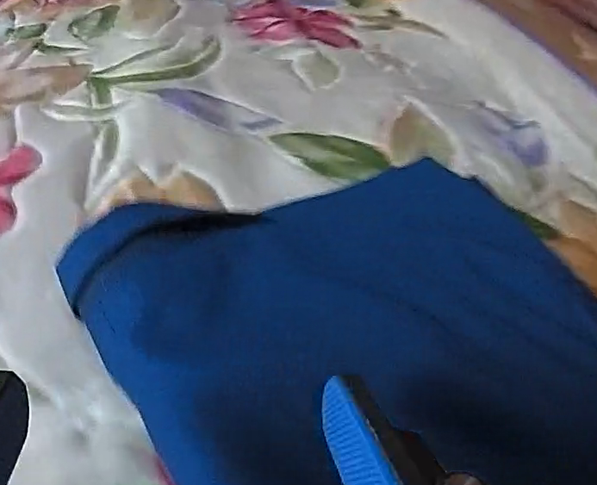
Prompt: Determine whether pixel <444, 178> or pixel <45, 396> is closer to the camera.
Response: Should be pixel <45, 396>.

Prompt: Could you estimate how far pixel <202, 15> is from the camera?
Response: It's roughly 496 mm from the lens.

Prompt: depth of pixel <177, 65>
Response: Approximately 412 mm.

Prompt: Say the depth of pixel <485, 98>.
Response: Roughly 479 mm from the viewpoint.

Prompt: Say which is more distant from the camera: pixel <70, 235> or pixel <20, 402>.
Response: Pixel <70, 235>, it's more distant.

Prompt: How far is pixel <45, 396> to pixel <485, 98>?
Response: Looks like 450 mm.

